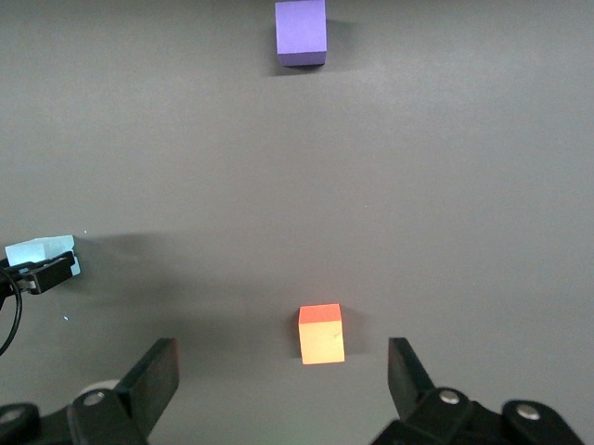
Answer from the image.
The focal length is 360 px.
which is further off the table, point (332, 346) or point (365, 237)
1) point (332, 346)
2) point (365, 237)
1
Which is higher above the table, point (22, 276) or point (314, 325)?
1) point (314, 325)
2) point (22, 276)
2
